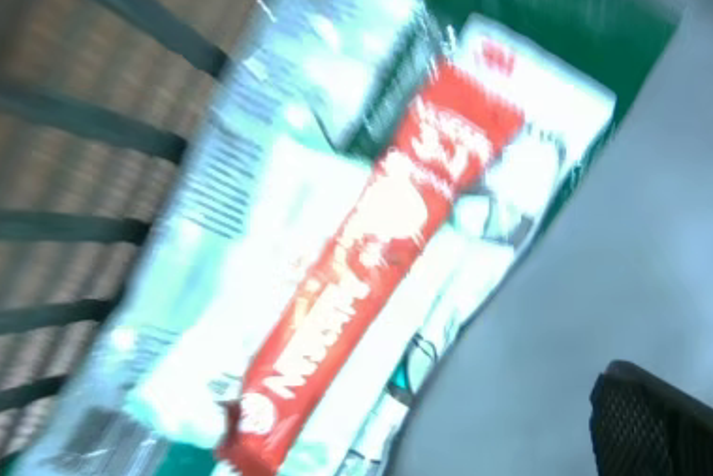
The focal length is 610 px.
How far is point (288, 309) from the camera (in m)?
0.213
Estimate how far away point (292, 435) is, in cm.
20.9
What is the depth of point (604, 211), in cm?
21.9
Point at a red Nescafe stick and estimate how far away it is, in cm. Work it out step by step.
Position in the image: (458, 126)
Edges: (222, 459), (485, 87)
Span in pixels = √((485 - 222)² + (459 - 87)²) = 456 px
True span ≈ 16.2 cm
Depth = focal length × true span / span in pixels = 610 × 16.2 / 456 = 21.7 cm
